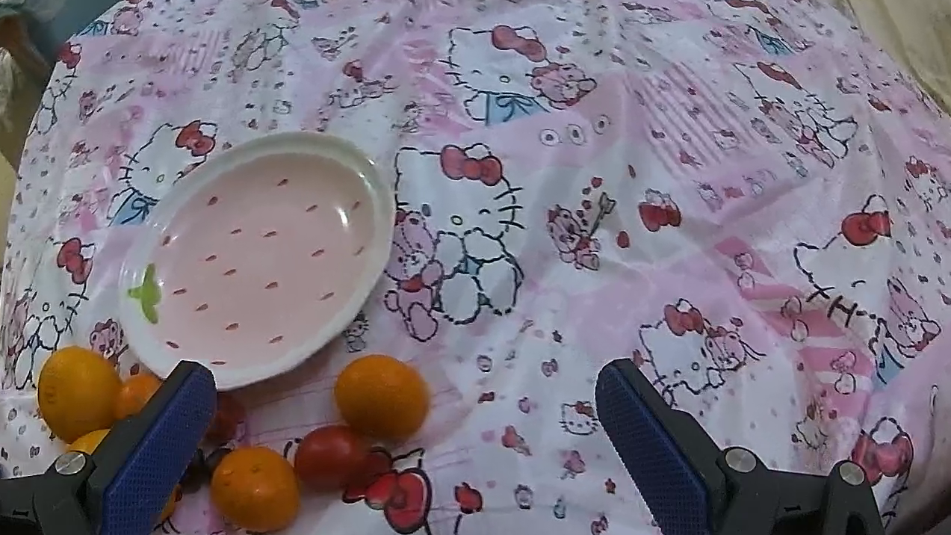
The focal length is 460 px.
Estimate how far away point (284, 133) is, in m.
0.338
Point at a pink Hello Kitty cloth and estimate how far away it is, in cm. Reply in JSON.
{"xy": [639, 149], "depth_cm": 28.6}
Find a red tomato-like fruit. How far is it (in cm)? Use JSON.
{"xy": [332, 453], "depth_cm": 19.0}
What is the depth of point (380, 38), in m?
0.429
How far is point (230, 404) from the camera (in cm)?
22.7
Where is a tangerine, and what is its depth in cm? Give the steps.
Location: (381, 395)
Edges: (338, 376), (425, 419)
Size in the image = sqrt((425 - 338)^2 + (419 - 376)^2) = 97 px
Real size ≈ 4.4 cm
Distance = focal length * real size / size in the image = 460 * 4.4 / 97 = 20.9 cm
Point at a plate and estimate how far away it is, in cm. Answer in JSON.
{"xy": [257, 260], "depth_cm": 30.1}
